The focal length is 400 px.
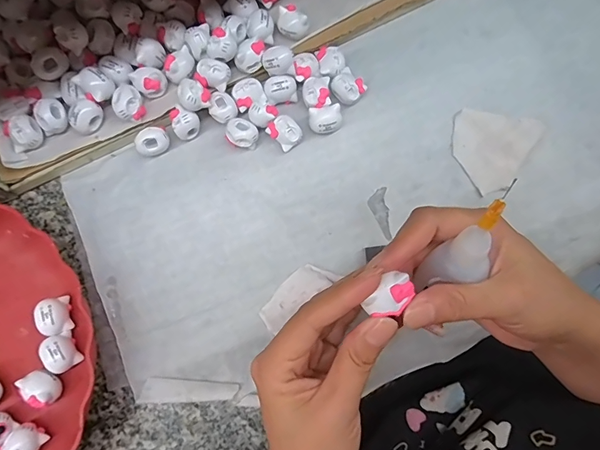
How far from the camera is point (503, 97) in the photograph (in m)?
0.330

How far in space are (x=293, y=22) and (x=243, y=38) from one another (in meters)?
0.042

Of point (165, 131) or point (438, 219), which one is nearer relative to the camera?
point (438, 219)

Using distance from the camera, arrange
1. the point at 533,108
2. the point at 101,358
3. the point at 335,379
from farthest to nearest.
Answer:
1. the point at 533,108
2. the point at 101,358
3. the point at 335,379

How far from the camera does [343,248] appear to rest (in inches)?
12.02

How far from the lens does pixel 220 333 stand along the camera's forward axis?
0.293m

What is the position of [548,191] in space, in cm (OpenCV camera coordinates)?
(19.5, -2.7, 31.6)

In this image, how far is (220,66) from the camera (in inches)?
11.96

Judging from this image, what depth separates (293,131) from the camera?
1.016 ft

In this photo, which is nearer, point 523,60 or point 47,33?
point 47,33

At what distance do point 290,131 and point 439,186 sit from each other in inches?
4.94

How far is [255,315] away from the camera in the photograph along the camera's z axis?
0.961ft

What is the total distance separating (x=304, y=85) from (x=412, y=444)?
0.308m

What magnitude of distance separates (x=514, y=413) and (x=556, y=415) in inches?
0.98

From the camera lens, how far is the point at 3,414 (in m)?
0.272

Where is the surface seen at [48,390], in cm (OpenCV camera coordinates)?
(-17.0, 11.1, 27.1)

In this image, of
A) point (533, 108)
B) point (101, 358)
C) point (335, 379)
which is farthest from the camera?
point (533, 108)

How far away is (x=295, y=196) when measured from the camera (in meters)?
0.314

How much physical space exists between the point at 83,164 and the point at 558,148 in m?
0.379

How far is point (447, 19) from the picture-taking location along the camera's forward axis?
1.134ft

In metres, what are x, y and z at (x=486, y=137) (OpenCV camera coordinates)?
(0.148, -0.070, 0.320)

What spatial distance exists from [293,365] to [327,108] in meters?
0.198

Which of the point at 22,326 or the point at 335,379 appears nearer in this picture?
the point at 335,379
